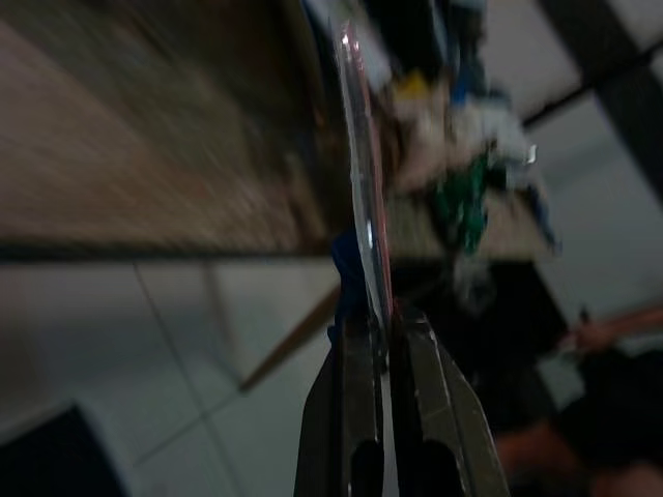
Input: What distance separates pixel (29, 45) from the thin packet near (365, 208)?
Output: 90 mm
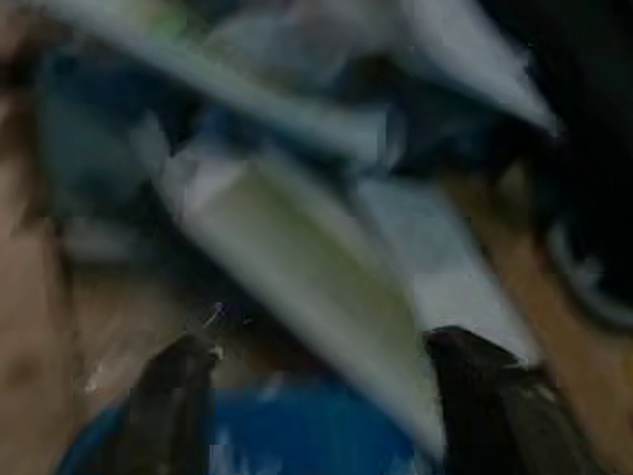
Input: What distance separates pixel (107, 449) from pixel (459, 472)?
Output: 43 mm
